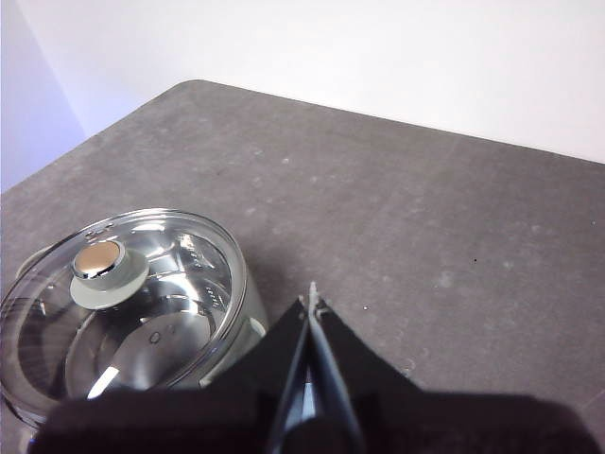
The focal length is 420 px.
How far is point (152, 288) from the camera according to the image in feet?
1.68

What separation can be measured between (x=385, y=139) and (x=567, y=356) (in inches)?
18.46

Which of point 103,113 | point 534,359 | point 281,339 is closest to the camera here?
point 281,339

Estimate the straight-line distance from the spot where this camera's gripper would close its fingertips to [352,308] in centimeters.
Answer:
41.1

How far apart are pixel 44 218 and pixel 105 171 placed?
0.14 meters

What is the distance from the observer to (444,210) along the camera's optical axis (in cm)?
64.1

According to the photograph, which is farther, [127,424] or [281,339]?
[281,339]

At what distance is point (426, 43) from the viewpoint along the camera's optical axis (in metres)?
0.72

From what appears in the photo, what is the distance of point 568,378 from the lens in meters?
0.45

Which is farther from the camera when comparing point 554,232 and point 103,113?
point 103,113

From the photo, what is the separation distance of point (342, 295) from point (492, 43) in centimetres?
45.8

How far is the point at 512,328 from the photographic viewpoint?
49.3 cm

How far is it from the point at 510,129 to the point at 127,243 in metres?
0.63

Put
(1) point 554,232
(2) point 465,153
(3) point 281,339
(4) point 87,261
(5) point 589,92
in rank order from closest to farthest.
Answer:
(3) point 281,339
(4) point 87,261
(1) point 554,232
(5) point 589,92
(2) point 465,153

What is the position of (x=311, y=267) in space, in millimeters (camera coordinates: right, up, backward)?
(2, -58, -589)

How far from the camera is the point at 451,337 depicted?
1.618 feet

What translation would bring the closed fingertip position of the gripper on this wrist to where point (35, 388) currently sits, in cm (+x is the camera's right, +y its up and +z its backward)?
(-23.6, -11.4, -23.3)

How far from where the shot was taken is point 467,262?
0.57m

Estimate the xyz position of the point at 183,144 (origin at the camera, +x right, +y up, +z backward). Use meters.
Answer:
(-0.250, 0.161, -0.846)

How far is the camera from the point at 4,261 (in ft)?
2.13

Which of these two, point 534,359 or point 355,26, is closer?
point 534,359

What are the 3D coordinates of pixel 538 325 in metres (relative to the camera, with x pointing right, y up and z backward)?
(0.262, -0.115, -0.492)

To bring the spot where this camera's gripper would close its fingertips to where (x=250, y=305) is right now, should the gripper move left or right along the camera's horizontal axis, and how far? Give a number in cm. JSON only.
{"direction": "left", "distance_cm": 5.7}

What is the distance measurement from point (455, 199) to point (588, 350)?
0.897 ft

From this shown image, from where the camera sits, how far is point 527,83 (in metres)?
0.68

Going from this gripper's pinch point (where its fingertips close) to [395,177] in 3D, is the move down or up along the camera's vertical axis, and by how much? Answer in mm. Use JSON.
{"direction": "up", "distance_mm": 107}

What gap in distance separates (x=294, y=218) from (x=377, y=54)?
0.35 meters
